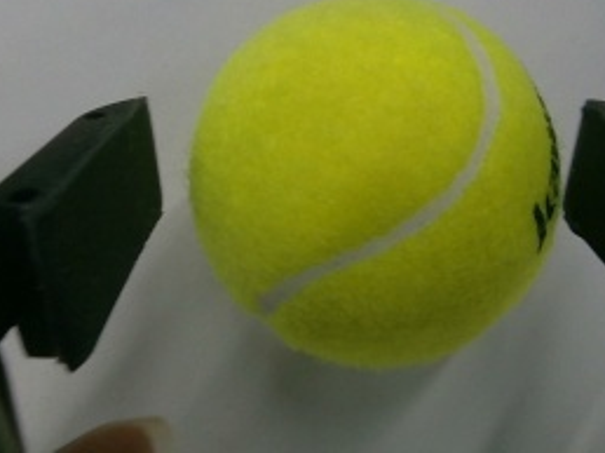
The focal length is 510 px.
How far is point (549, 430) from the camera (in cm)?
11.7
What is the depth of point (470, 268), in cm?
6.7
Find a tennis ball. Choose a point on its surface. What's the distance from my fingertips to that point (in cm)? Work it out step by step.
Where the fingertips would meet: pixel (353, 149), depth ≈ 10.8 cm
Tennis ball: pixel (374, 165), depth ≈ 6.3 cm
Ahead = object depth - fingertip depth = 6.3 - 10.8 = -4.5 cm
Right of the fingertips ≈ 0.1 cm
Down from the fingertips ≈ 0.4 cm
Distance = sqrt(ahead^2 + right^2 + down^2) = sqrt((-4.5)^2 + 0.1^2 + 0.4^2) = 4.5 cm
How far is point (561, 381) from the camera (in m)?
0.120
